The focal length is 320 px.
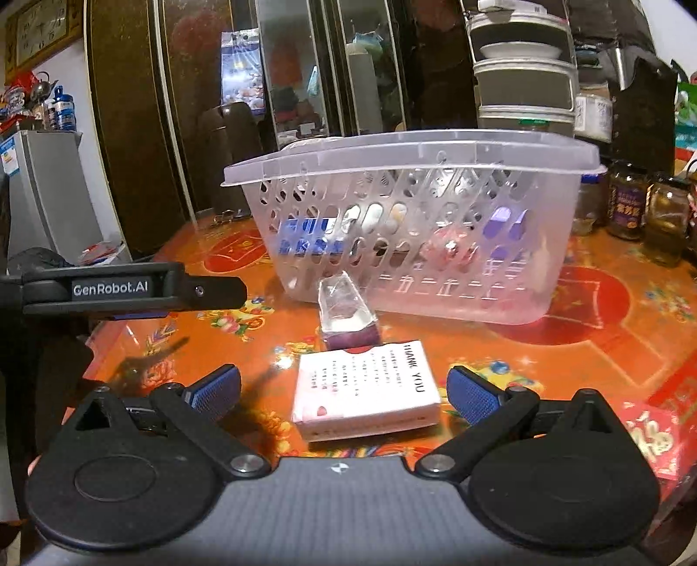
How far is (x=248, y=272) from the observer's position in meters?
0.38

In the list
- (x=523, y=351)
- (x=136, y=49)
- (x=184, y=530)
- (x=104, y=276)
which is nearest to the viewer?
(x=184, y=530)

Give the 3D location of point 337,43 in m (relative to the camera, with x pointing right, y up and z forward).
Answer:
(-0.030, 0.956, 0.988)

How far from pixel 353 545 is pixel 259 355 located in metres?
0.21

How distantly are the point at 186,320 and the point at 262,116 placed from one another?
957 mm

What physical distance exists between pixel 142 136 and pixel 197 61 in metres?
0.35

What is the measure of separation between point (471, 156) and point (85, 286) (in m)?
0.19

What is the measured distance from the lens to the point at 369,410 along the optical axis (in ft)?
0.47

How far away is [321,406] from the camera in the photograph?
14.7cm

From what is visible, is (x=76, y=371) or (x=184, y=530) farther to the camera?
(x=76, y=371)

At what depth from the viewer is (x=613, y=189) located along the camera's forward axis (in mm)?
301

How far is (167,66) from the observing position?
0.85 m

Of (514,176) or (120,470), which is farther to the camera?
(514,176)

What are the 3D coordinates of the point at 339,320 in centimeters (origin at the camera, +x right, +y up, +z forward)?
(-0.3, -1.7, 18.8)

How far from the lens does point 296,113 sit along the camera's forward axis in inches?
42.98

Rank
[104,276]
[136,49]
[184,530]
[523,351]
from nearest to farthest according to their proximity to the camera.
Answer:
[184,530] → [104,276] → [523,351] → [136,49]

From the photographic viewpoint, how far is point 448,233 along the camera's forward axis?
0.20 metres

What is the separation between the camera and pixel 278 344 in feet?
0.81

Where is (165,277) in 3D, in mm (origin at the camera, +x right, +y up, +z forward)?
(-75, 5, 121)

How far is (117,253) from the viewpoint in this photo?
1.05m

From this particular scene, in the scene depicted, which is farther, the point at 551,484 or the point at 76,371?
the point at 76,371

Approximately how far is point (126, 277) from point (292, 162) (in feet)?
0.43

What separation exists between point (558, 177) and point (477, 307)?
0.11 metres
